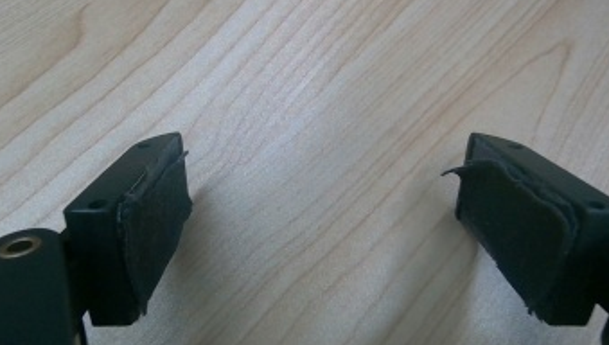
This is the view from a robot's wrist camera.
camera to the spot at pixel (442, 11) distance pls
approximately 137mm

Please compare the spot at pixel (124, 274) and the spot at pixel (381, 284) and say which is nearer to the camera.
the spot at pixel (124, 274)

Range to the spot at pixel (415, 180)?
approximately 110mm

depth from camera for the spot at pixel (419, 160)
approximately 113mm

